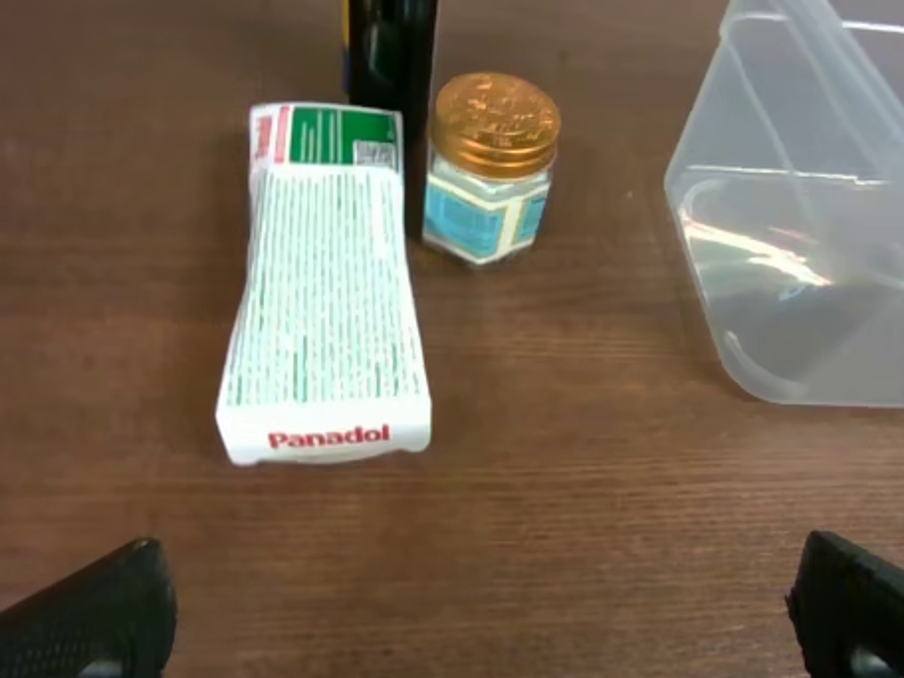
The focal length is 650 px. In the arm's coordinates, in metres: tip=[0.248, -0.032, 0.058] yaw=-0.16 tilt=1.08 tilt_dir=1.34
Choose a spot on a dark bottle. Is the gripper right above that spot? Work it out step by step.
Dark bottle: pixel (389, 42)
Spot straight below the gripper: (443, 657)
Error right in the image ≈ -0.030 m
Error up in the image ≈ 0.179 m
Image right, in the arm's axes = (cos(yaw), sin(yaw)) = (cos(-0.16), sin(-0.16)) = (0.987, -0.159)
Image up, in the arm's axes = (-sin(yaw), cos(yaw)) = (0.159, 0.987)
Move = error right * image right + error up * image up = -0.030 * (0.987, -0.159) + 0.179 * (0.159, 0.987) = (-0.001, 0.181) m
Target = tip + move = (0.248, -0.032) + (-0.001, 0.181) = (0.247, 0.149) m
Length of the move = sqrt((-0.001)^2 + 0.181^2) = 0.181 m
Lined up (within 0.02 m)? 0.181 >= 0.02, so no
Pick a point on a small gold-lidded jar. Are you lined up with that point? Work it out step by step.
Small gold-lidded jar: pixel (488, 167)
Spot straight below the gripper: (443, 657)
Error right in the image ≈ 0.005 m
Error up in the image ≈ 0.122 m
Image right, in the arm's axes = (cos(yaw), sin(yaw)) = (cos(-0.16), sin(-0.16)) = (0.987, -0.159)
Image up, in the arm's axes = (-sin(yaw), cos(yaw)) = (0.159, 0.987)
Move = error right * image right + error up * image up = 0.005 * (0.987, -0.159) + 0.122 * (0.159, 0.987) = (0.024, 0.120) m
Target = tip + move = (0.248, -0.032) + (0.024, 0.120) = (0.272, 0.088) m
Length of the move = sqrt(0.024^2 + 0.120^2) = 0.122 m
Lined up (within 0.02 m)? 0.122 >= 0.02, so no
